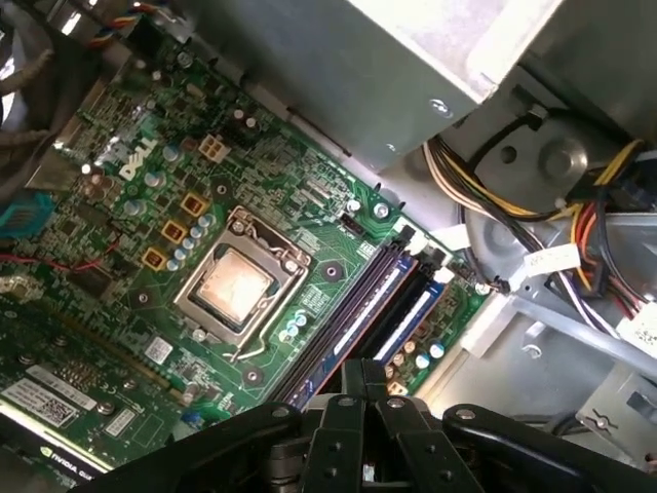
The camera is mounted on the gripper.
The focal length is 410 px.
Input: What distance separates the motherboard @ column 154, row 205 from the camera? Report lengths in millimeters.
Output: 220 millimetres
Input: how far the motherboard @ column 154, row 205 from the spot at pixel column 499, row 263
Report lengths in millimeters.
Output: 199 millimetres
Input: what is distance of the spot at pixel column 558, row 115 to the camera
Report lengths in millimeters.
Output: 228 millimetres
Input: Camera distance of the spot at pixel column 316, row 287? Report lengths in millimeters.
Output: 226 millimetres
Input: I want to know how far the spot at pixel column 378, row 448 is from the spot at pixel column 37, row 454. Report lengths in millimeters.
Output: 142 millimetres
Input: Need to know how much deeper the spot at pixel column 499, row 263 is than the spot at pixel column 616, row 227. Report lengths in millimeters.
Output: 60 millimetres
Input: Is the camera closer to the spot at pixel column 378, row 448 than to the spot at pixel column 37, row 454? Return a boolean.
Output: true
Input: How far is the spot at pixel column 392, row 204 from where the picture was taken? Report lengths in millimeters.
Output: 223 millimetres
